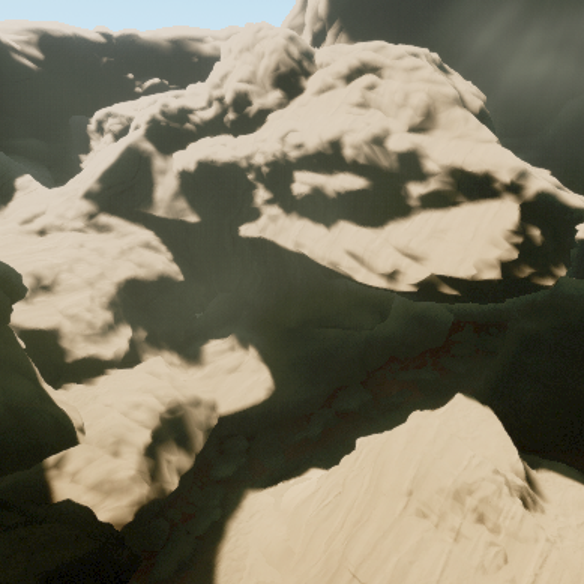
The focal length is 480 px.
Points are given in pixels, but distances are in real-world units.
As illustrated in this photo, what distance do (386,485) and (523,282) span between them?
1439 centimetres

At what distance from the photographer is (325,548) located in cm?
2061

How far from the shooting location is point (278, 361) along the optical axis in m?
35.4

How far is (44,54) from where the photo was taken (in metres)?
57.3

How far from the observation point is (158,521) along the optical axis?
23.9 metres

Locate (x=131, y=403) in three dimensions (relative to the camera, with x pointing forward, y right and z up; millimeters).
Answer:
(26155, -9200, -6351)

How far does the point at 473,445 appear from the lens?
2197 cm

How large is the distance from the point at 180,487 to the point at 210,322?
46.5 feet

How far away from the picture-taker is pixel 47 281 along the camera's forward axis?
1223 inches

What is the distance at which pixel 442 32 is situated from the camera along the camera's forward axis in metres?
74.9

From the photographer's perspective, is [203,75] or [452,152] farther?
[203,75]

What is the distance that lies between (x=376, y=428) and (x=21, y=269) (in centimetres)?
2814

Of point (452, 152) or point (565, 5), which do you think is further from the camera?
point (565, 5)

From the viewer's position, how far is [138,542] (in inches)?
883

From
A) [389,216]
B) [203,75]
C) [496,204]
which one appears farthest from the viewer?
[203,75]

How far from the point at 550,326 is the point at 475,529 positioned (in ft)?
76.0

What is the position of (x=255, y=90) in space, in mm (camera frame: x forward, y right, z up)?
(43281, -3300, 16892)

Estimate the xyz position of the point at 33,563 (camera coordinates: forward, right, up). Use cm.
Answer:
(1172, -702, -736)

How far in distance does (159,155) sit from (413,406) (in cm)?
3093

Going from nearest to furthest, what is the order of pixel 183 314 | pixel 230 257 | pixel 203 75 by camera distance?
pixel 183 314, pixel 230 257, pixel 203 75

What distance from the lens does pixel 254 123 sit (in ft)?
141

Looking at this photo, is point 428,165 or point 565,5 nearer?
point 428,165

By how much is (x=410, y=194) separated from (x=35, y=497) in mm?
27846
